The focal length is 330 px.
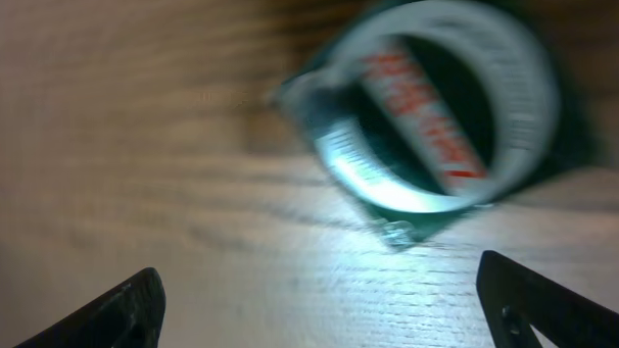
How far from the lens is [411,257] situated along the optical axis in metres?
0.128

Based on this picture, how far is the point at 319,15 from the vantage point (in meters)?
0.105

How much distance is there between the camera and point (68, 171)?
0.163 m

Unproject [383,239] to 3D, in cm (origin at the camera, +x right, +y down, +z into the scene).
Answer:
(2.9, 2.5, 12.8)

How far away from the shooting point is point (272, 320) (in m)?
0.161

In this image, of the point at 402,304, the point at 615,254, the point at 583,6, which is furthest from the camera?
the point at 402,304

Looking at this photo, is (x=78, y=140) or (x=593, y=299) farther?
(x=78, y=140)

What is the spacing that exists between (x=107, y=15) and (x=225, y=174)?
7.6 cm

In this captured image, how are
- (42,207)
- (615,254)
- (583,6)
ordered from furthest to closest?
(42,207), (615,254), (583,6)

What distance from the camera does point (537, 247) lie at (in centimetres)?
11.3

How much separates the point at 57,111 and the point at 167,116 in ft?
0.195

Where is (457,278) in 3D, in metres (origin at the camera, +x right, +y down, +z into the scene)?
(0.056, 0.040, 0.125)

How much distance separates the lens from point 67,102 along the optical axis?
0.483ft

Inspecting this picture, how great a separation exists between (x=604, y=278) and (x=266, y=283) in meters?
0.127

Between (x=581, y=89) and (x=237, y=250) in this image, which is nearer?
(x=581, y=89)

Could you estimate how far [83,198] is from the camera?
0.167m

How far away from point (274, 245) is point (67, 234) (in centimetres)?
12.2

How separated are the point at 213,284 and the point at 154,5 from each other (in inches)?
4.87

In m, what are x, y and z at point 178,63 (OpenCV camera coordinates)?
(-0.050, -0.042, 0.125)

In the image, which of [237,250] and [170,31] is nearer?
[170,31]

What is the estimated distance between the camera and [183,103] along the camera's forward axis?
0.430ft

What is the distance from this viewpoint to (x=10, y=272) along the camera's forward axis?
8.26 inches

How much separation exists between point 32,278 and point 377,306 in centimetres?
21.1
